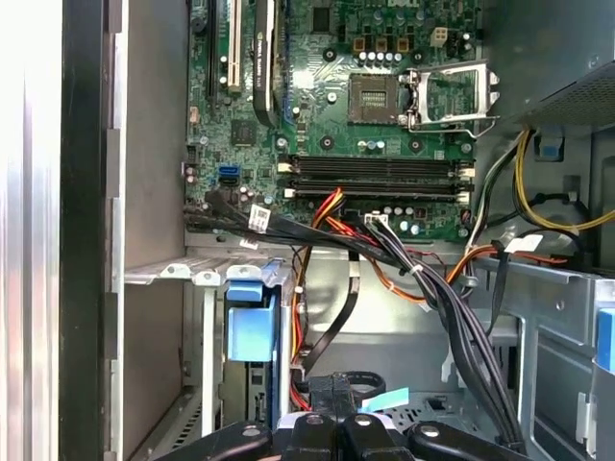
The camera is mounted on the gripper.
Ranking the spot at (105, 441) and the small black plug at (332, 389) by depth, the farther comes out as the spot at (105, 441).
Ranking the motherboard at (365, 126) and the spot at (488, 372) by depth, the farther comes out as the motherboard at (365, 126).
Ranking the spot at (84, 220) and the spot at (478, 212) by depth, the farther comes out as the spot at (478, 212).
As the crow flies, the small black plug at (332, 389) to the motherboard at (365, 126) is 24.0 cm.
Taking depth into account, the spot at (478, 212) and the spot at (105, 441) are 30.6 cm apart.
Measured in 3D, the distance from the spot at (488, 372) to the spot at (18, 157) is 41.9 cm.
